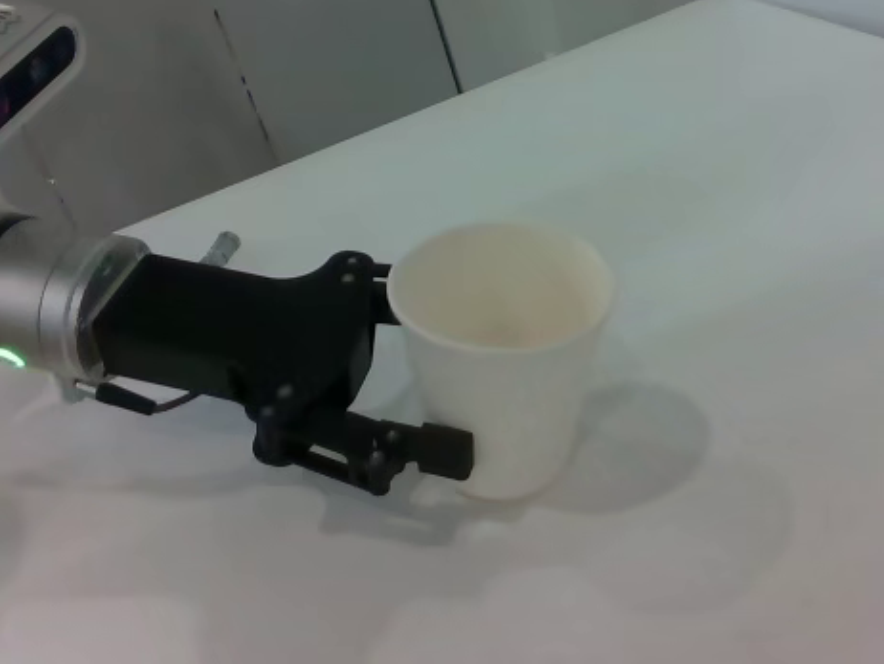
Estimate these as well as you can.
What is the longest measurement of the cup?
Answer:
approximately 9.6 centimetres
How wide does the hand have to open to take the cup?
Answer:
approximately 6.7 centimetres
